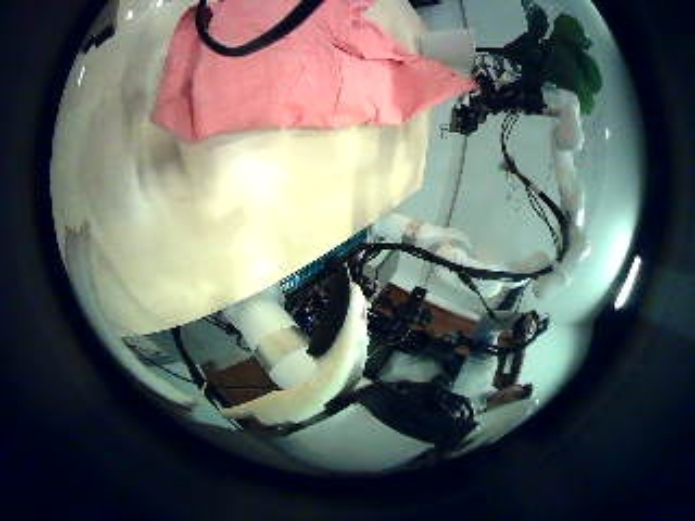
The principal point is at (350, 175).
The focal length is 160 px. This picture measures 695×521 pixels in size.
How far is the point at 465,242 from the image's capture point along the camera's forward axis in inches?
14.52

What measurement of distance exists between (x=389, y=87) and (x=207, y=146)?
0.35 m

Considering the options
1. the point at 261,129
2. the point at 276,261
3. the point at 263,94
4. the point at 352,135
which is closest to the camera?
the point at 263,94

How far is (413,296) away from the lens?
29.8cm

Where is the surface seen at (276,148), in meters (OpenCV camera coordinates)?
(-0.098, -0.037, 0.209)

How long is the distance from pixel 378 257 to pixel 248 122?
1333 mm

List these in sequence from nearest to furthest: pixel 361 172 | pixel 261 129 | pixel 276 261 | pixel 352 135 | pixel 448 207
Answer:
pixel 261 129 → pixel 276 261 → pixel 352 135 → pixel 361 172 → pixel 448 207

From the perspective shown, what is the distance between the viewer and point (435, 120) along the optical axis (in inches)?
41.74

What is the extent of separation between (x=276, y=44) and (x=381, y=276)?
58.01 inches

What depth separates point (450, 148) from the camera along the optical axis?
104.4cm

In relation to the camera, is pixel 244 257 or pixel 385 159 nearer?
pixel 244 257

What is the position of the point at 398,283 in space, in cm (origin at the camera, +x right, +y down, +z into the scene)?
(50.5, 112.2, 148.5)

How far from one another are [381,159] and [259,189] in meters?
0.31

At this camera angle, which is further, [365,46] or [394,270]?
[394,270]

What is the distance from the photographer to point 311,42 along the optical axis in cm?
17.7

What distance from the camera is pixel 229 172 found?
0.544 feet

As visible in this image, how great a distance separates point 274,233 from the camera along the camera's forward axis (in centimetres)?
23.1

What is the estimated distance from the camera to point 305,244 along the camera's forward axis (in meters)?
0.28

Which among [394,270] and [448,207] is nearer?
[448,207]

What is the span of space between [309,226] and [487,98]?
47.7 centimetres

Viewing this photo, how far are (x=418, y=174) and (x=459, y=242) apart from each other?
0.38 meters

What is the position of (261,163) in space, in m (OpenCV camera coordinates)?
(-0.114, -0.015, 0.196)

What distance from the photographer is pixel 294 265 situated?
0.27m
